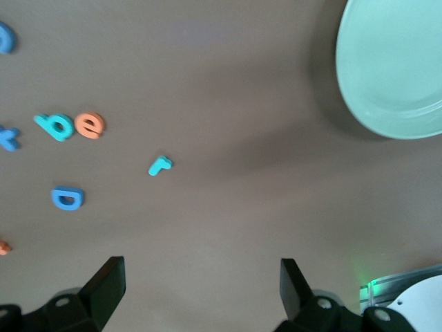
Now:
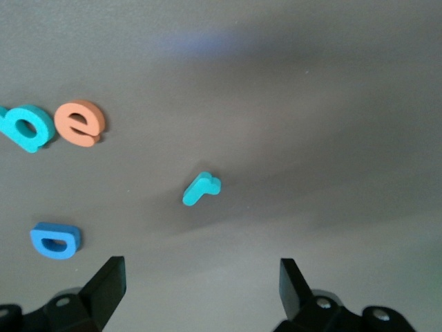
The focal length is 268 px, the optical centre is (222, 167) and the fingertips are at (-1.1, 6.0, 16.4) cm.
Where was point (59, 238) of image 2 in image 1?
[70, 196]
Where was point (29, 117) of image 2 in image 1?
[60, 121]
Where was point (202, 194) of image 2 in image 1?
[160, 168]
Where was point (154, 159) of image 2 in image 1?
[132, 147]
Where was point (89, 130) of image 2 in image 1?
[95, 129]
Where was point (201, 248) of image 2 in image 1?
[160, 204]
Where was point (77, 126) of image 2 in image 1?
[88, 127]
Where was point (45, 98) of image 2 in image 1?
[70, 110]
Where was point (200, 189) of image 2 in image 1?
[159, 165]
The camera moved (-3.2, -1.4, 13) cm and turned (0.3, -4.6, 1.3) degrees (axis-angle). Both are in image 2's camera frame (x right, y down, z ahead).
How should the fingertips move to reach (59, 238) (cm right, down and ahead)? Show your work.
In image 1: (70, 196)
Lens distortion: small
With the camera's turn undone = (70, 196) rotated by (-0.3, 4.6, -1.3) degrees = (98, 199)
Disparity in x = 98 − 59 = 39 px
Pixels from centre = 98 − 222 = -124 px
Depth = (focal length × move right − pixels from centre × move ahead) / disparity = (268 × (-3.2) − (-124) × 13) / 39 = (-857.6 − (-1612)) / 39 = 754.4 / 39 = 19.3 cm
Right of the camera ≈ -11.9 cm
Down from the camera ≈ 5.2 cm
From the fingertips = (right, down, depth) − fingertips = (-11.9, 5.2, 19.3) − (-1.1, 6.0, 16.4) = (-10.8, -0.8, 2.9) cm
Is that point where the fingertips would close? no
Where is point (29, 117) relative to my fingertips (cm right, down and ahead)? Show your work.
In image 1: (60, 121)
Lens distortion: small
With the camera's turn undone = (60, 121) rotated by (-0.3, 4.6, -1.3) degrees = (87, 128)
Disparity in x = 87 − 29 = 58 px
Pixels from centre = 87 − 222 = -135 px
Depth = (focal length × move right − pixels from centre × move ahead) / disparity = (268 × (-3.2) − (-135) × 13) / 58 = (-857.6 − (-1755)) / 58 = 897.4 / 58 = 15.5 cm
Right of the camera ≈ -11.3 cm
Down from the camera ≈ -2.9 cm
From the fingertips = (right, down, depth) − fingertips = (-11.3, -2.9, 15.5) − (-1.1, 6.0, 16.4) = (-10.2, -8.9, -0.9) cm
Is that point where the fingertips would close? no
